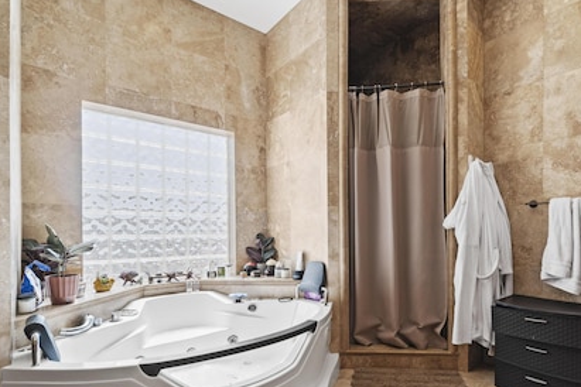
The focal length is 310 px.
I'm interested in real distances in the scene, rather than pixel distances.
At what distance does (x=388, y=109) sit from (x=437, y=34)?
1.13 m

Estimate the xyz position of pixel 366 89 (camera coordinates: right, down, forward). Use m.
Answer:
(0.70, -0.87, 2.65)

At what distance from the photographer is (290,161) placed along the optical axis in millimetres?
2843

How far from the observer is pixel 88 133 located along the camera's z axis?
8.37ft

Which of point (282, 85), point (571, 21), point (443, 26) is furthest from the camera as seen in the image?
point (282, 85)

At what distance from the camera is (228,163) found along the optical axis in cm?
309

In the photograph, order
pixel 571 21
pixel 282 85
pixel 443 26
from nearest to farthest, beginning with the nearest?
pixel 571 21
pixel 443 26
pixel 282 85

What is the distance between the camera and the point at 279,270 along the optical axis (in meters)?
2.66

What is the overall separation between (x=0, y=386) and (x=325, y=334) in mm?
1513

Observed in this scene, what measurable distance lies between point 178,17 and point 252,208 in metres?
1.70

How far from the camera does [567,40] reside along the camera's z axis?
1.88 meters

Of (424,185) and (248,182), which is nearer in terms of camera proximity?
(424,185)

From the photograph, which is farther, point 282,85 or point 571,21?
point 282,85

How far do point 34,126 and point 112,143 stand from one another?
43cm

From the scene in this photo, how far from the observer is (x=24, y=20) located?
2382mm

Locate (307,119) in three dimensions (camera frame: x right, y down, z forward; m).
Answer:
(0.19, -0.60, 2.67)

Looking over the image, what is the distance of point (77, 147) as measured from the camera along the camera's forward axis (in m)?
2.45

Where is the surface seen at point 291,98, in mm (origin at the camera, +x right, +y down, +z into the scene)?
(69, -831, 2891)

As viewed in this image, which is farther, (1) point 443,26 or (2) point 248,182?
(2) point 248,182

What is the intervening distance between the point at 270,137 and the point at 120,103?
1201mm

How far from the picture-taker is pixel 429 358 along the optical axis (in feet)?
6.72

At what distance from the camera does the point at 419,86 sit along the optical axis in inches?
95.7

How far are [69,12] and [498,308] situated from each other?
356 centimetres
